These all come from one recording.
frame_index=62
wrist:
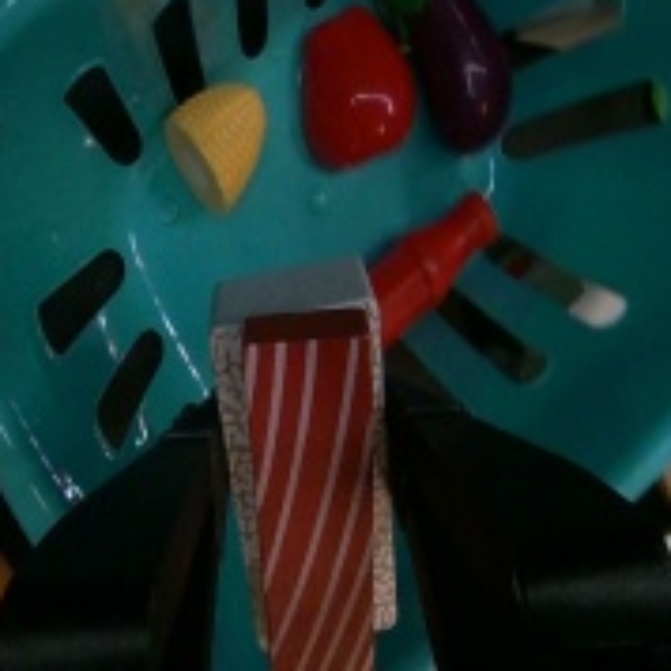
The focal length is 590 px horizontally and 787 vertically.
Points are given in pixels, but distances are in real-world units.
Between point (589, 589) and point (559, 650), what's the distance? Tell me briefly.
Just about 0.3in.

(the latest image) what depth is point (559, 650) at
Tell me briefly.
2.9in.

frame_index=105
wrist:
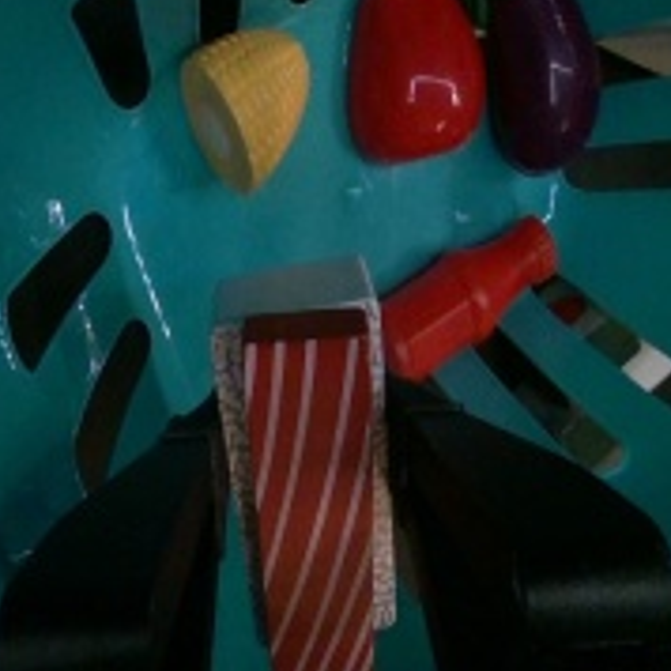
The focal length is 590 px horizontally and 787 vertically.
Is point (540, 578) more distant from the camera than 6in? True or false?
False.

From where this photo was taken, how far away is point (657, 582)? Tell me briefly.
Close to 3.0in.

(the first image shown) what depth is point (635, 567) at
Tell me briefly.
3.0in or so.

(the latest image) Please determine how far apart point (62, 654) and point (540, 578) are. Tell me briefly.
Roughly 2.3in.

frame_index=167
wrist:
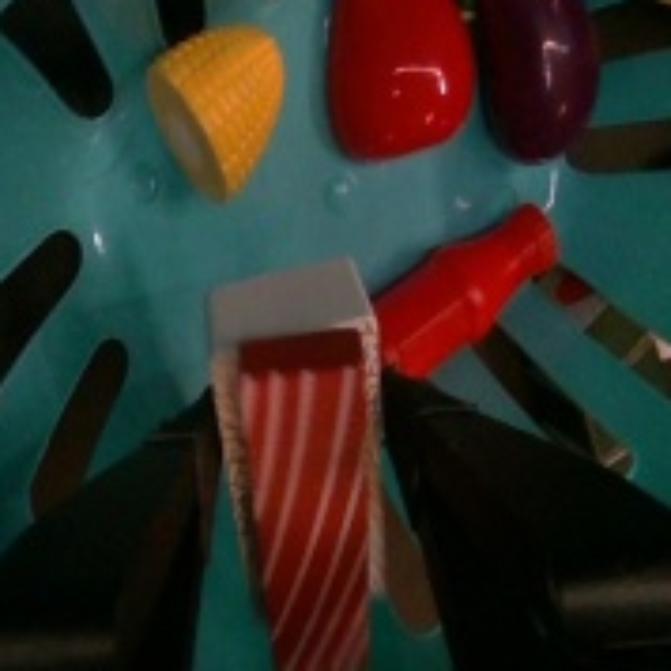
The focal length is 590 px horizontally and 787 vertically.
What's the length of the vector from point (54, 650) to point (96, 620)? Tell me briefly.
Straight line: 0.2in.

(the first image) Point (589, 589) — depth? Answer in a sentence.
It's about 3.0in away.

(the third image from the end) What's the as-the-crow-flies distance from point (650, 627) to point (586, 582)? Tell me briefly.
Close to 0.4in.

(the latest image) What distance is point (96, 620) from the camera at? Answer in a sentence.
It's about 2.7in away.

